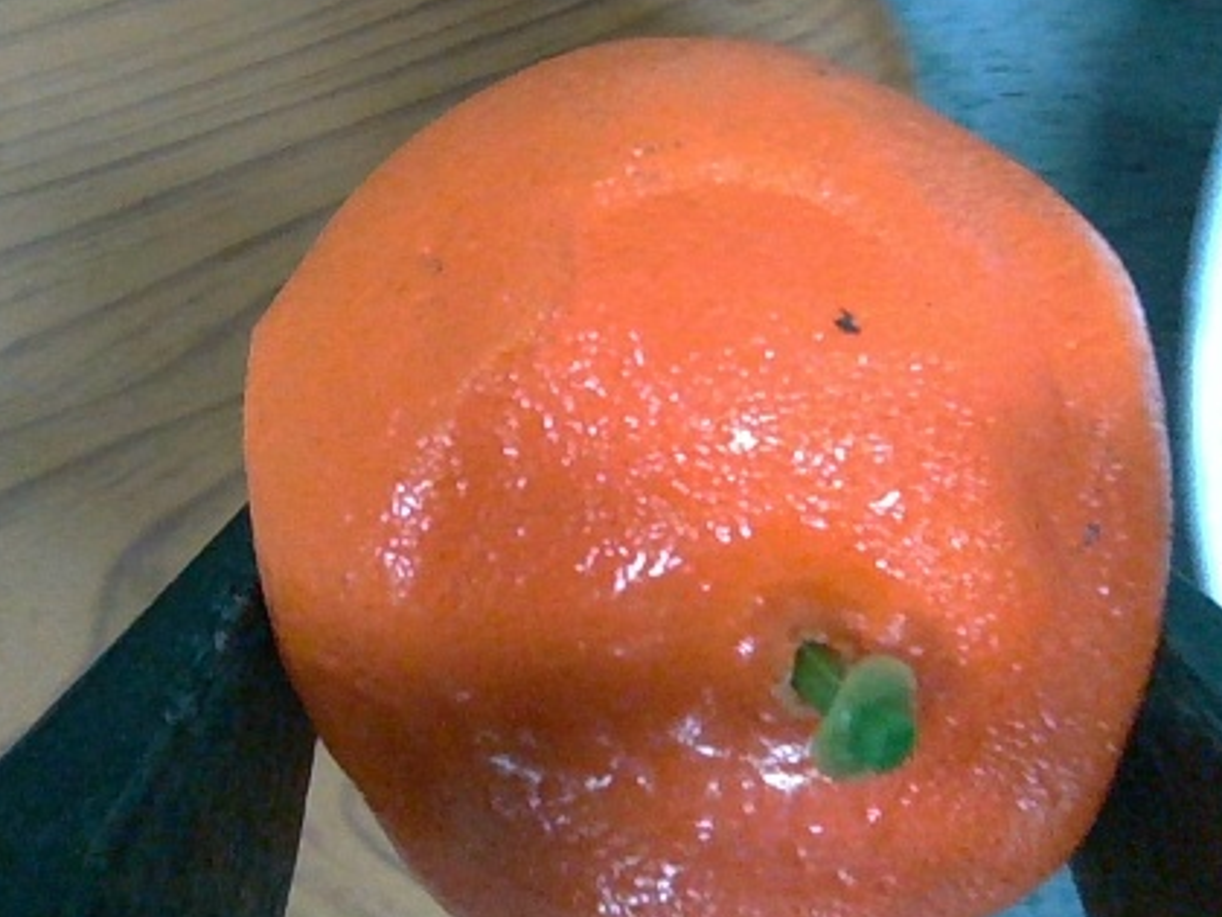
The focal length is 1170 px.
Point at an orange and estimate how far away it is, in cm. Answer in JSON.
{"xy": [696, 388], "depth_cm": 6.8}
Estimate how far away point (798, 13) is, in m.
0.158
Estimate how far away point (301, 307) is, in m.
0.079
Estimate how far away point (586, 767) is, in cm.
6.9
